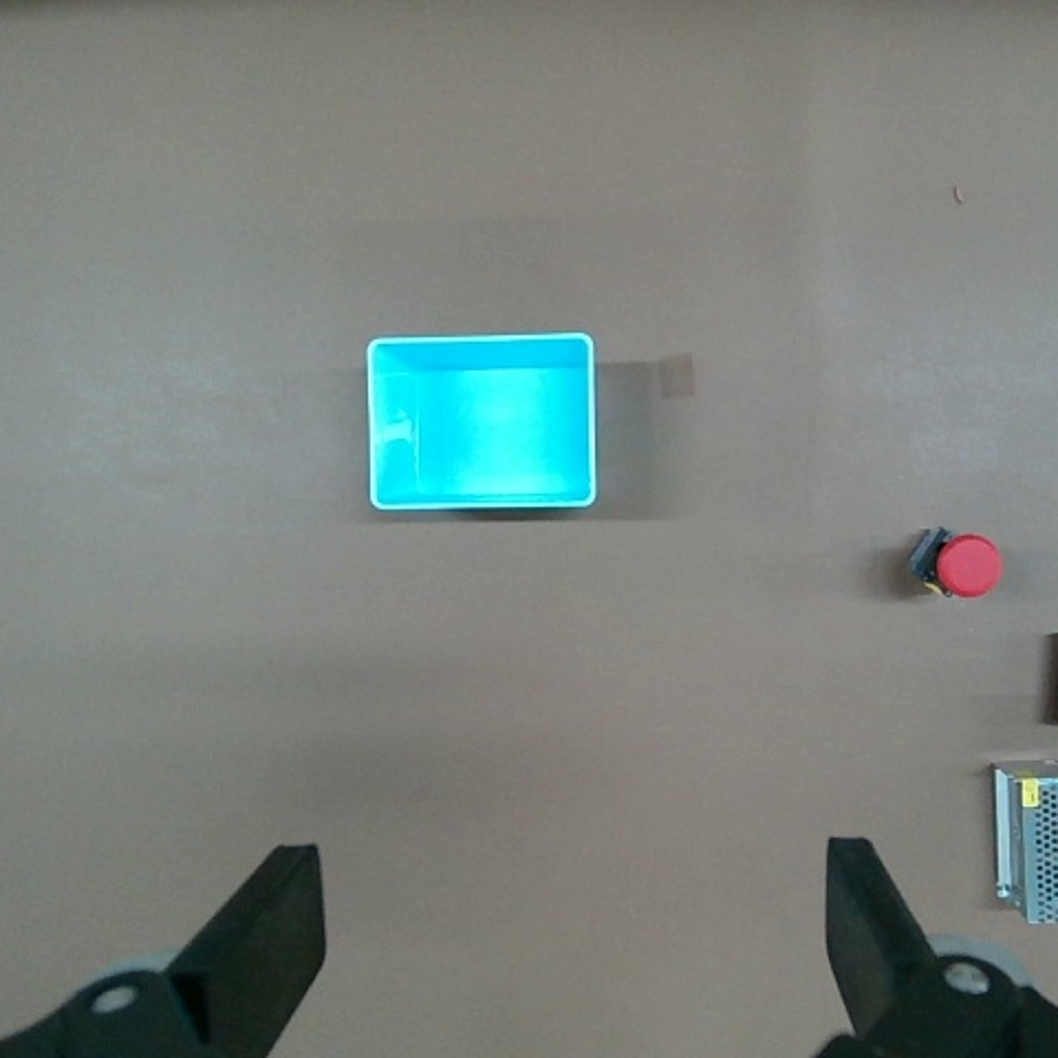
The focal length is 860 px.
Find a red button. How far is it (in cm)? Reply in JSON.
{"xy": [970, 563], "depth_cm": 53.1}
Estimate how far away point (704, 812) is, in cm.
61.7
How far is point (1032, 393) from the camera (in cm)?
58.7
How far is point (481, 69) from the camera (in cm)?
59.2
